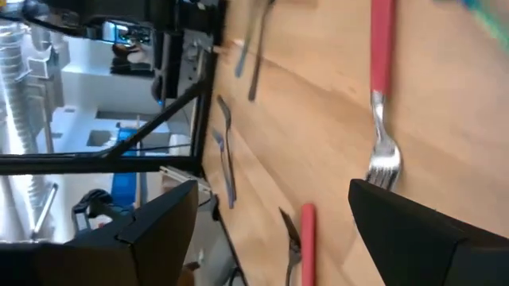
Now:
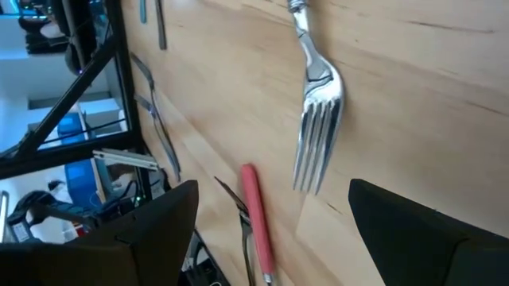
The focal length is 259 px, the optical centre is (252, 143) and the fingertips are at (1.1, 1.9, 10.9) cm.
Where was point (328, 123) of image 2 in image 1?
[387, 183]
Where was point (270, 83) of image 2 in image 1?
[343, 146]
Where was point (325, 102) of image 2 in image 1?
[386, 169]
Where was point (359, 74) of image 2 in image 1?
[417, 157]
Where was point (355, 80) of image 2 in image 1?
[413, 160]
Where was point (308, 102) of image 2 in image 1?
[372, 164]
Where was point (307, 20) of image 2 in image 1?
[382, 112]
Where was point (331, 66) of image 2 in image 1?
[395, 146]
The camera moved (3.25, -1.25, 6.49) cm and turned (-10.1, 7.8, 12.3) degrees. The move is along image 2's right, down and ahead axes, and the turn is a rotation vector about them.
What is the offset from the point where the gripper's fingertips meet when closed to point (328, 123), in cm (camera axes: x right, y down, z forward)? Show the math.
Same point in image 1: (387, 183)
Lens distortion: small, but there's too little parallax to triangulate reliably
Estimated depth ~ 12.7 cm
Right of the camera = (x - centre x) * depth / focal length = (328 - 252) * 12.7 / 259 = 3.7 cm
Down from the camera = (y - centre y) * depth / focal length = (123 - 143) * 12.7 / 259 = -1.0 cm
From the fingertips = (right, down, depth) - fingertips = (3.7, -1.0, 12.7) - (1.1, 1.9, 10.9) = (2.6, -2.9, 1.8) cm
Between the fingers? no
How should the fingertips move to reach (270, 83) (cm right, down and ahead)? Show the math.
Same point in image 1: (343, 146)
Lens distortion: small
With the camera's turn undone = (343, 146) rotated by (10.1, -7.8, -12.3) degrees = (300, 85)
Parallax in x = 300 - 270 = 30 px
Pixels from centre = 300 - 252 = 48 px
Depth = (focal length * move right - pixels from centre * move ahead) / parallax = (259 * 3.25 - 48 * 6.49) / 30 = (841.75 - 311.52) / 30 = 530.23 / 30 = 17.7 cm
Right of the camera = (x - centre x) * depth / focal length = (270 - 252) * 17.7 / 259 = 1.2 cm
Down from the camera = (y - centre y) * depth / focal length = (83 - 143) * 17.7 / 259 = -4.1 cm
From the fingertips = (right, down, depth) - fingertips = (1.2, -4.1, 17.7) - (1.1, 1.9, 10.9) = (0.1, -6.0, 6.8) cm
Between the fingers? no
